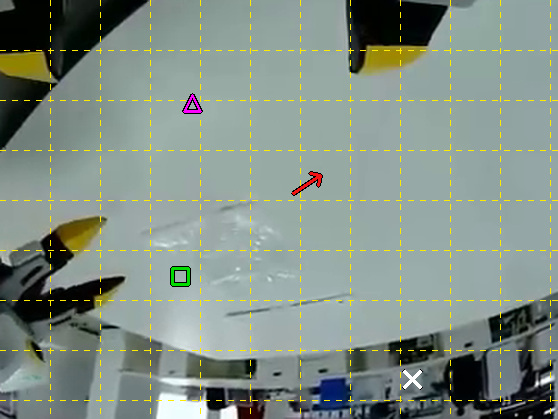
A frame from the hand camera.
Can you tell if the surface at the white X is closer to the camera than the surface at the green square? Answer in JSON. {"result": false}
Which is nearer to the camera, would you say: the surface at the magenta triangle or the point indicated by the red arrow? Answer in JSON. {"result": "surface at the magenta triangle"}
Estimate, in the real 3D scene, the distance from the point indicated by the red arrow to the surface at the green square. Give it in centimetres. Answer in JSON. {"result_cm": 32.4}
